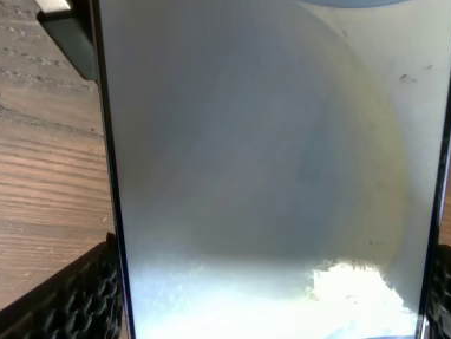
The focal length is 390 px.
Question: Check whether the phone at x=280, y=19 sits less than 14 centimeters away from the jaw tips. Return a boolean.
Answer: true

